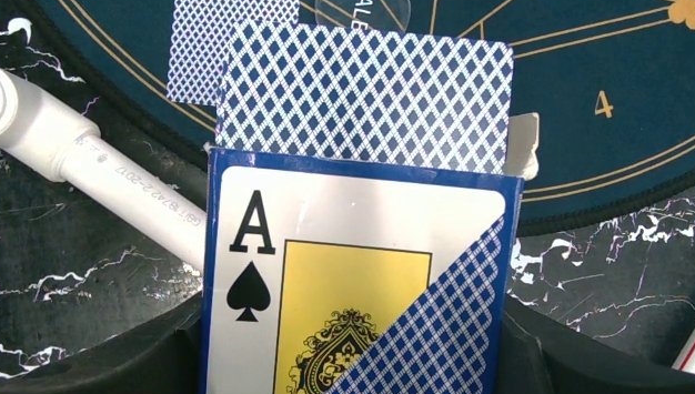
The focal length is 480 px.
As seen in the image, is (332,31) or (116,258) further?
(116,258)

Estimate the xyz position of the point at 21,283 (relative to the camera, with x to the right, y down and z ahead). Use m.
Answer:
(-0.166, 0.044, 0.244)

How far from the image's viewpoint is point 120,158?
0.752ft

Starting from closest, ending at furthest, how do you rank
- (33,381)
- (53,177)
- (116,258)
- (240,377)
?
(33,381)
(240,377)
(53,177)
(116,258)

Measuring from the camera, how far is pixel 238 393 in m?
0.100

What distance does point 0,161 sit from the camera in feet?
0.807

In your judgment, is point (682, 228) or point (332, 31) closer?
point (332, 31)

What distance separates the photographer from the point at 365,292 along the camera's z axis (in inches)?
3.95

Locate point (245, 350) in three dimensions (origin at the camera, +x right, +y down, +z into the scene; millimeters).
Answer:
(-21, 32, 100)

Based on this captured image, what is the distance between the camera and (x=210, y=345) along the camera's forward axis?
98 mm

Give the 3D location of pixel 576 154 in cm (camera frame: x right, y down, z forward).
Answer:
(12.9, -2.4, 26.8)

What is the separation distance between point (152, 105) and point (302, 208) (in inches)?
7.10

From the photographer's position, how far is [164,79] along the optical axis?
0.819ft

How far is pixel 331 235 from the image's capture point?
0.100 meters

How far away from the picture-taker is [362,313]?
0.330 feet

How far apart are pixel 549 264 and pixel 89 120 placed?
252 mm

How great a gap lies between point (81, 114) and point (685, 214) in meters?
0.332

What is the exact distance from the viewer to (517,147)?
4.11 inches

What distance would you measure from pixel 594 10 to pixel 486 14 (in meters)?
0.063

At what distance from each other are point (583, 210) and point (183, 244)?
21.4 cm

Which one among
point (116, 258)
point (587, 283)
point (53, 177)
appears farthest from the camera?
point (587, 283)

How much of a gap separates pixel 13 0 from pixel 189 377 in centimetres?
24.7
